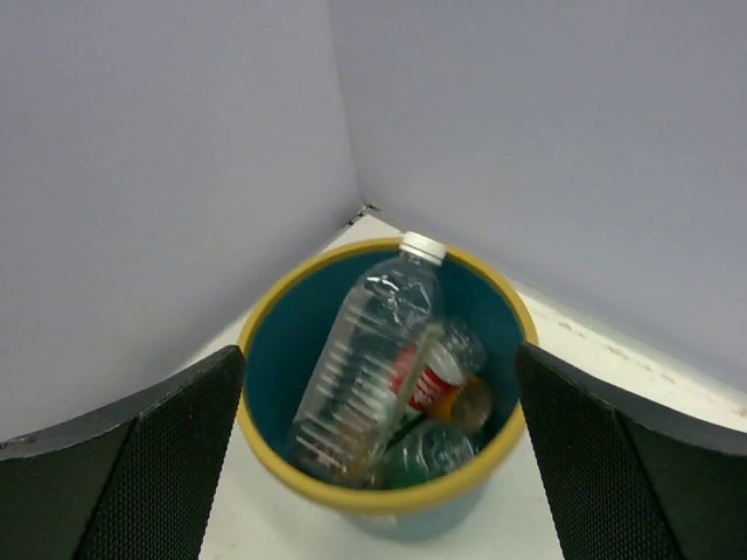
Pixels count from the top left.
- Hey, is the bin at column 350, row 496 within 400 millimetres of your fingertips right now? (Y/N)
- Y.
